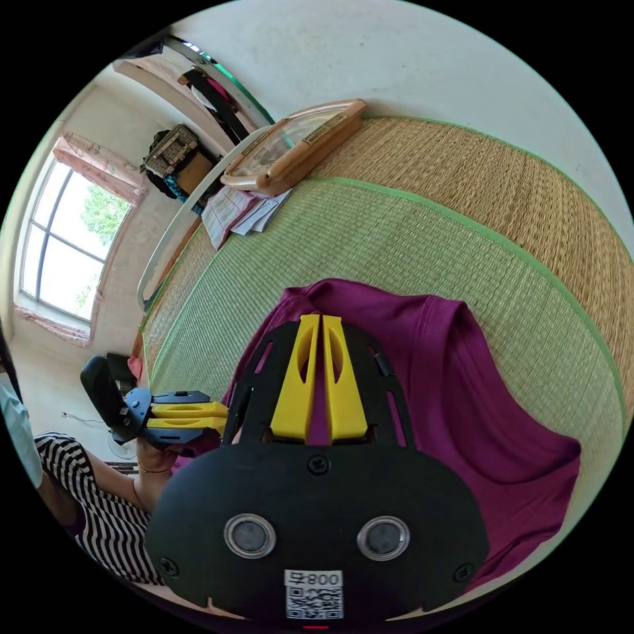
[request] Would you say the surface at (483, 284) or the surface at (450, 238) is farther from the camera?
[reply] surface at (450, 238)
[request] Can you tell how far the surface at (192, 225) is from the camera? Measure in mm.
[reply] 2284
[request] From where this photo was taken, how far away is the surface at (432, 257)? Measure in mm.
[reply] 179
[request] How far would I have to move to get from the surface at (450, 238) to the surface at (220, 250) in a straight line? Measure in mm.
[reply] 480
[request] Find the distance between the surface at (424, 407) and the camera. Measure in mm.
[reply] 143
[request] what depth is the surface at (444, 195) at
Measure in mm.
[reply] 185
